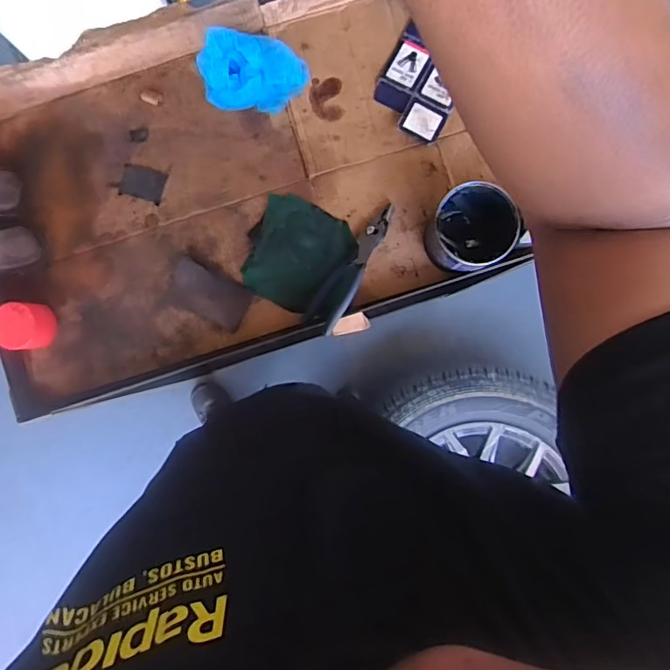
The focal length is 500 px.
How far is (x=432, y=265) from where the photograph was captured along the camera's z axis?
701mm

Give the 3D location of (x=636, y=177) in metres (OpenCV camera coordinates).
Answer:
(0.124, -0.065, 0.207)

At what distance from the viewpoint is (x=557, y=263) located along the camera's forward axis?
25.8cm

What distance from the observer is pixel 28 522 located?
63.33 inches

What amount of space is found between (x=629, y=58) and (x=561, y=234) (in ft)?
0.298

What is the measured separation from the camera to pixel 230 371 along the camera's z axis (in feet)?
5.035

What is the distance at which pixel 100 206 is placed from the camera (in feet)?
2.387

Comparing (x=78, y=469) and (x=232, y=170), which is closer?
(x=232, y=170)

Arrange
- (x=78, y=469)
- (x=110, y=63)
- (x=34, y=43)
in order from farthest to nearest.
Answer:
(x=78, y=469)
(x=34, y=43)
(x=110, y=63)

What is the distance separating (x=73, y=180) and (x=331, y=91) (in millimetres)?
396

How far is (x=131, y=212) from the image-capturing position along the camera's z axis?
72.0 cm

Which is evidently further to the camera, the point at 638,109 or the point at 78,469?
the point at 78,469

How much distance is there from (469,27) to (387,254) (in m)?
0.535

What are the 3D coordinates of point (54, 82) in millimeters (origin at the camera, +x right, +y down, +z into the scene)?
(-393, -354, 702)

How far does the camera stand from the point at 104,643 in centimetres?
22.9

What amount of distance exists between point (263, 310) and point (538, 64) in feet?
1.817

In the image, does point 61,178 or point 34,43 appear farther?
point 34,43

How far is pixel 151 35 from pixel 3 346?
18.57 inches

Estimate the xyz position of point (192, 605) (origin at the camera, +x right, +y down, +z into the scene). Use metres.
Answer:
(-0.068, 0.129, 0.238)

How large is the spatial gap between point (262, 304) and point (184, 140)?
26.1 cm

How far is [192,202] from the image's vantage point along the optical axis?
719 millimetres

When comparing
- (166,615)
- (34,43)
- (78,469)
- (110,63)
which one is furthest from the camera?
(78,469)

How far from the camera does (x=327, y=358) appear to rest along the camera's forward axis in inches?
61.12
